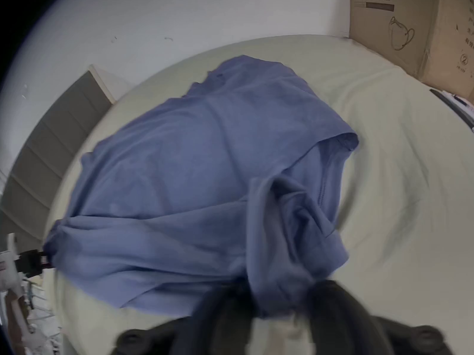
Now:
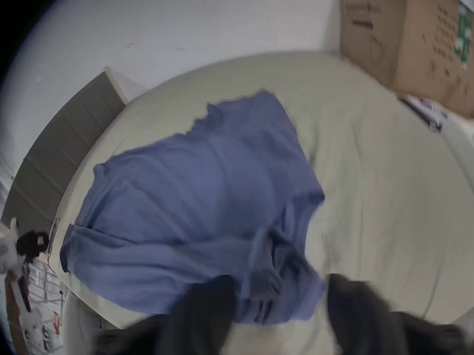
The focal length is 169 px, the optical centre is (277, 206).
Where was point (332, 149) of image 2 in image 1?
[386, 156]
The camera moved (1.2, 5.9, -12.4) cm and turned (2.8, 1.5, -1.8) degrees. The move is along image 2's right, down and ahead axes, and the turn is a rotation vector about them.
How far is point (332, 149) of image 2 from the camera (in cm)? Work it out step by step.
Same point in image 1: (386, 156)
Lens distortion: too large to triangulate
Depth by eye ≈ 27.4 cm
